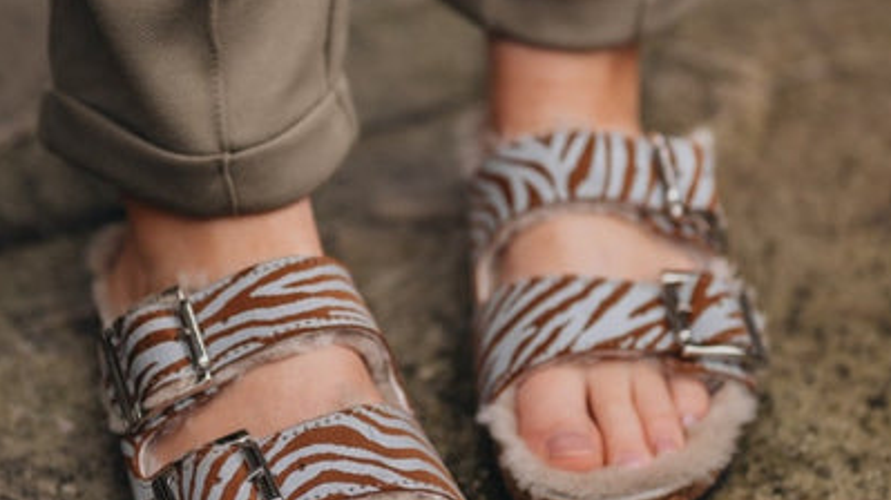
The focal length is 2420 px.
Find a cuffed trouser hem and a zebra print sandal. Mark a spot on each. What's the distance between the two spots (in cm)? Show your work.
Cuffed trouser hem: pixel (204, 170), depth: about 87.7 cm
Zebra print sandal: pixel (286, 472), depth: about 85.3 cm
Difference in the image plane: about 11.1 cm
Depth difference = 87.7 - 85.3 = 2.4 cm
Distance = sqrt(difference in the image plane^2 + depth difference^2) = sqrt(11.1^2 + 2.4^2) = 11.4 cm
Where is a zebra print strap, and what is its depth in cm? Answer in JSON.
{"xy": [284, 485], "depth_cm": 85.1}
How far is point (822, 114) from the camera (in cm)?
117.5
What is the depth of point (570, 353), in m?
0.920
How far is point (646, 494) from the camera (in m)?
0.891
